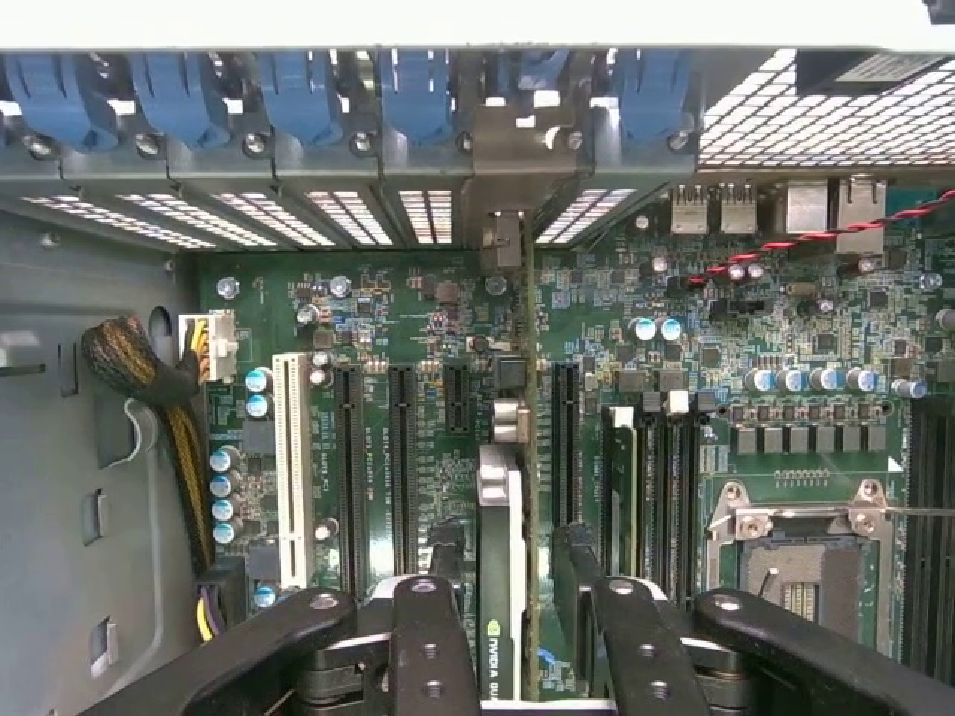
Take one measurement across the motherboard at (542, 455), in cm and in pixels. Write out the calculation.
True size ≈ 27.3 cm
Edges: (213, 495), (912, 412)
Size in the image = sqrt((912 - 213)^2 + (495 - 412)^2) = 704 px
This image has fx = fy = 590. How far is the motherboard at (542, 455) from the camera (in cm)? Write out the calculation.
Depth = focal length * true size / size in the image = 590 * 27.3 / 704 = 22.9 cm
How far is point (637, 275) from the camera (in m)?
0.22
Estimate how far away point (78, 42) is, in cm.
7.1
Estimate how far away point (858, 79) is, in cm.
9.2
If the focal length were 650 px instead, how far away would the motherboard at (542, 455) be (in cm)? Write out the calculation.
Depth = focal length * true size / size in the image = 650 * 27.3 / 704 = 25.2 cm
